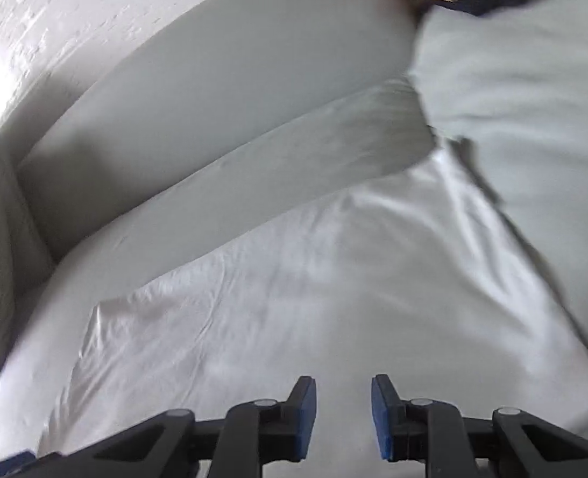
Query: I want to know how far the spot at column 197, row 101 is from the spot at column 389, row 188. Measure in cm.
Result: Approximately 41.3cm.
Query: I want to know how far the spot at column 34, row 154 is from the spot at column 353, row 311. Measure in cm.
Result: Approximately 88.4cm.
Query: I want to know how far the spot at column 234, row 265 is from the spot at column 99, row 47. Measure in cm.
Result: Approximately 66.9cm.
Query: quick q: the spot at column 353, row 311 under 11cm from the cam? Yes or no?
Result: No.
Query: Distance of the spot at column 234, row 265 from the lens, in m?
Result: Approximately 0.368m.
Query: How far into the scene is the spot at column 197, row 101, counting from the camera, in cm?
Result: Approximately 61.2cm.
